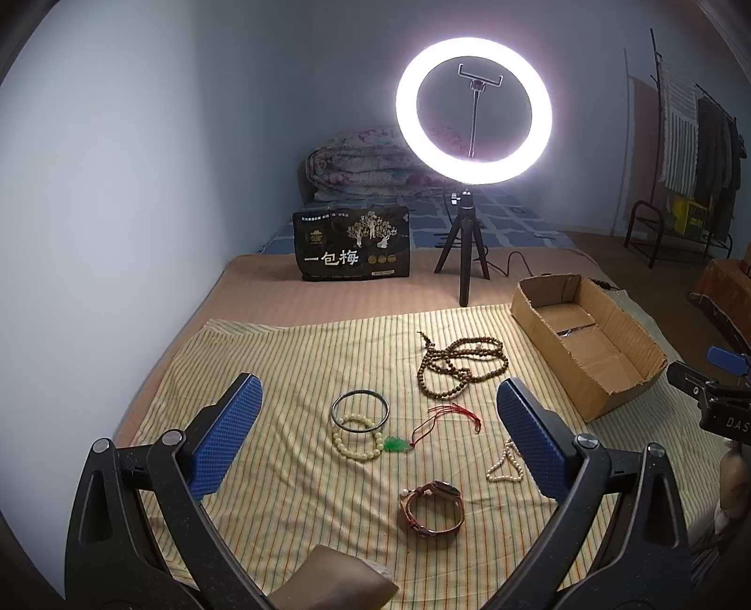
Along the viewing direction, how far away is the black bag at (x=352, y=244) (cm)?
About 58.2cm.
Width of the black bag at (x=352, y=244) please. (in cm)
About 14.7cm.
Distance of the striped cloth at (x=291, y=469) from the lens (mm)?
About 273mm.
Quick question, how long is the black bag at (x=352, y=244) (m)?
About 0.239m.
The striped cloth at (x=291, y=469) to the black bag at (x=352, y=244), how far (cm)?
About 43.3cm.
